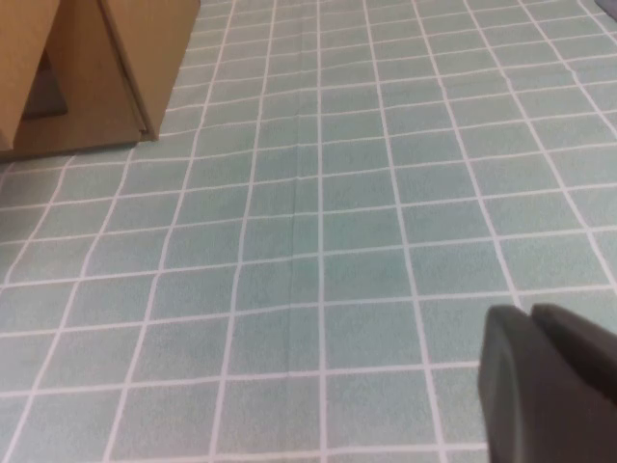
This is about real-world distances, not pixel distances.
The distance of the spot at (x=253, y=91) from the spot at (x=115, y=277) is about 228 millimeters.
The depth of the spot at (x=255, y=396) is 263 millimeters.
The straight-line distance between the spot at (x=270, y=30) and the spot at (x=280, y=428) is 452 millimeters.
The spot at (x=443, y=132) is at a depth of 415 millimeters.
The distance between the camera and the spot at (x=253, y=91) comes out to 495 millimeters.
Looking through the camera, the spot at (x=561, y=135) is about 397 millimeters away.
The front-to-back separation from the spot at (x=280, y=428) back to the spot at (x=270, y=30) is 344 millimeters.
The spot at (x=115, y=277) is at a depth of 334 millimeters.
